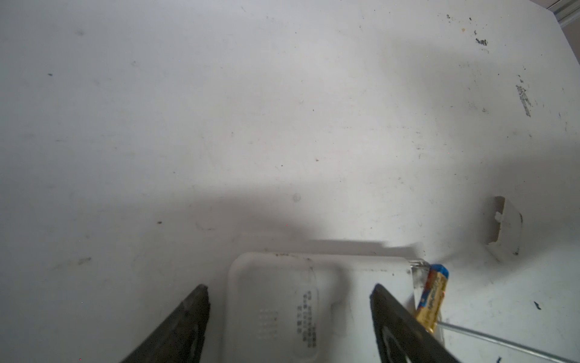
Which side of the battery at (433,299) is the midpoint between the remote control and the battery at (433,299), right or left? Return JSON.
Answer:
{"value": "left"}
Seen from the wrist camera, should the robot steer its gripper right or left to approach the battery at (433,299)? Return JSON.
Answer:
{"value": "right"}
